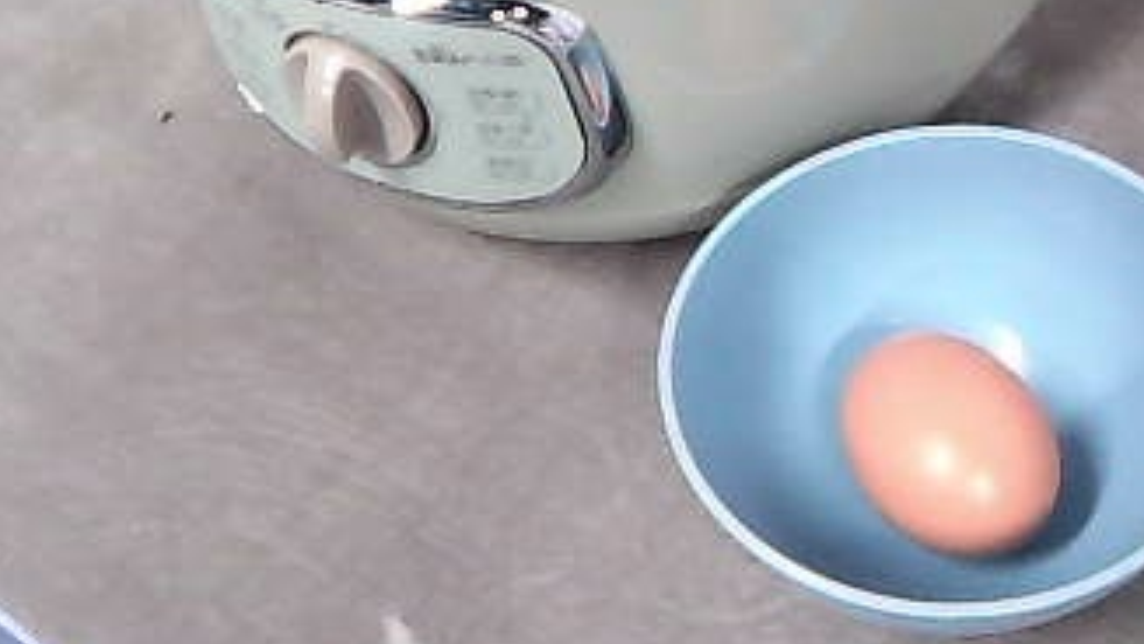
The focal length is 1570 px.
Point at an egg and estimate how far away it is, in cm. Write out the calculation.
Position in the image: (956, 442)
Edges: (860, 357), (1038, 535)
Span in the image = √((1038 − 860)² + (535 − 357)²) = 252 px
True span ≈ 5.5 cm
Depth = focal length × true span / span in the image = 1570 × 5.5 / 252 = 34.3 cm
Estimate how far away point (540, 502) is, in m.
0.408
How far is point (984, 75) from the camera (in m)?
0.433
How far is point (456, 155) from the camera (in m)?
0.386
